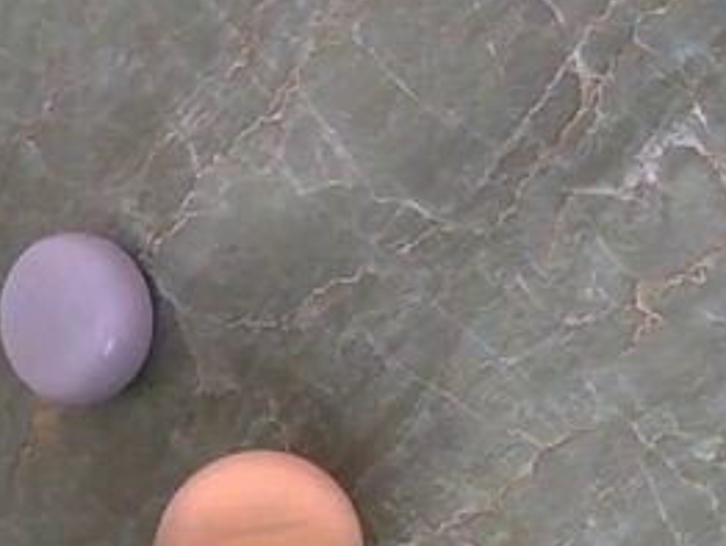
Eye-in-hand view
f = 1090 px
**depth of pixel (422, 123)
In m, please. Round it. Answer in a sentence.**
Judging by eye, pixel (422, 123) is 0.28 metres from the camera.

**Estimate depth: pixel (694, 530). In m, please. Round it. Answer in a sentence.**
Judging by eye, pixel (694, 530) is 0.24 metres from the camera.

**Camera-wise, pixel (605, 250) or the lilac round case @ (78, 317), which is closer? Answer in a sentence.**
Comparing pixel (605, 250) and the lilac round case @ (78, 317), the smaller distance from the camera belongs to pixel (605, 250).

